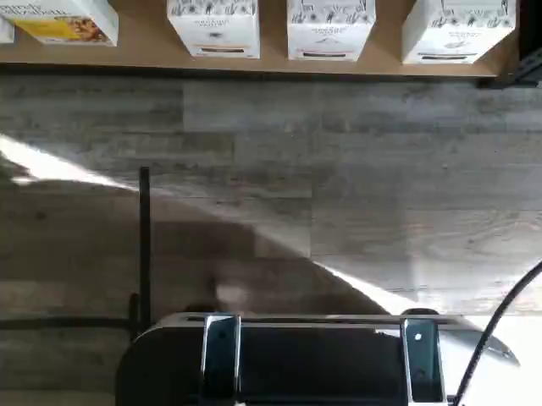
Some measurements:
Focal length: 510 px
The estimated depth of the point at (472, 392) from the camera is 62 cm.
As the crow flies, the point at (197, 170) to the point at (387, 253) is 39 cm.
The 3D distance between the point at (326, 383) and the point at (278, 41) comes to 58 cm.
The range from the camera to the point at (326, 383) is 61 cm.
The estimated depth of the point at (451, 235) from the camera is 95 cm.
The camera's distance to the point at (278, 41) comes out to 89 cm.
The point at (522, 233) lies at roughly 95 cm from the camera.
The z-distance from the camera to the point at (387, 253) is 96 cm.
